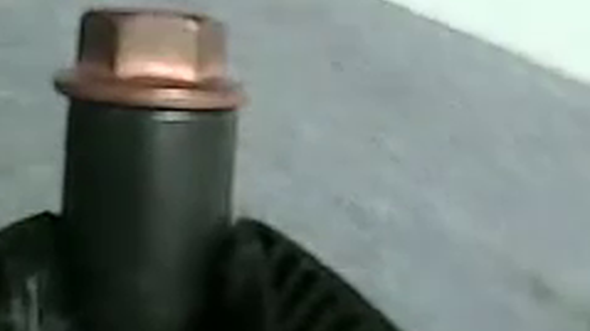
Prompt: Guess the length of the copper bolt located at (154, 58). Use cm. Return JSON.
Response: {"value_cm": 1.6}

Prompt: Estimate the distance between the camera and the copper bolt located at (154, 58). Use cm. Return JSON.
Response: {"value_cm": 11.9}

